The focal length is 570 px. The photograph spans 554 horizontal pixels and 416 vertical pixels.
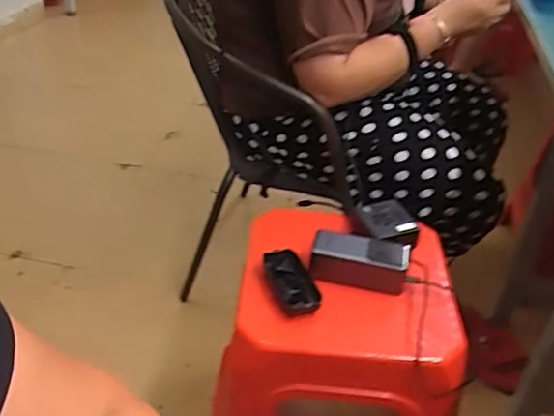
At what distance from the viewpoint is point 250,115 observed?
3.817 ft

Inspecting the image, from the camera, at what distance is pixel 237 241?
5.254 feet

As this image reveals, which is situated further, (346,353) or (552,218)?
(552,218)

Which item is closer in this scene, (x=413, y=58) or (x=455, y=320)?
(x=455, y=320)

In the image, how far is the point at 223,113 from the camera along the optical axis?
116.9 cm

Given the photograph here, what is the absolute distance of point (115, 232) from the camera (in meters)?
1.970

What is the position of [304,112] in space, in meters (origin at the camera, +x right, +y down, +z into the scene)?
(0.051, -0.179, 1.071)

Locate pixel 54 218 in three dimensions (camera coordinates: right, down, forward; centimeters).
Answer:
(-79.1, 3.6, 199.0)

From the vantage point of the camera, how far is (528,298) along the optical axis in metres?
1.368

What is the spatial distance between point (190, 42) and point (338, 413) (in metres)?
0.744

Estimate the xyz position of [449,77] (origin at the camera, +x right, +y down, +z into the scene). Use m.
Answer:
(0.403, -0.305, 1.353)

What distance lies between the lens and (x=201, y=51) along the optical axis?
1.051 meters

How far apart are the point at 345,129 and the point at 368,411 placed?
1.731 ft

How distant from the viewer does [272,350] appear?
695 millimetres

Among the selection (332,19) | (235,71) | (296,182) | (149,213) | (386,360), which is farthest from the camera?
(149,213)

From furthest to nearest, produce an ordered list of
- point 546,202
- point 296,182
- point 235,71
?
point 546,202 → point 296,182 → point 235,71

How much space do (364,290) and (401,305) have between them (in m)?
0.052

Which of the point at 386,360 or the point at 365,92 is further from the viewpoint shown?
the point at 365,92

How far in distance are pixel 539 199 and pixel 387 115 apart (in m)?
0.464

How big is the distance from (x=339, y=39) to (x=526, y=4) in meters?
0.365

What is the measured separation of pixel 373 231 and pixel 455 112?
61.8cm

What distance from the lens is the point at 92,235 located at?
197.9 centimetres

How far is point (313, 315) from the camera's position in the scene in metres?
0.734
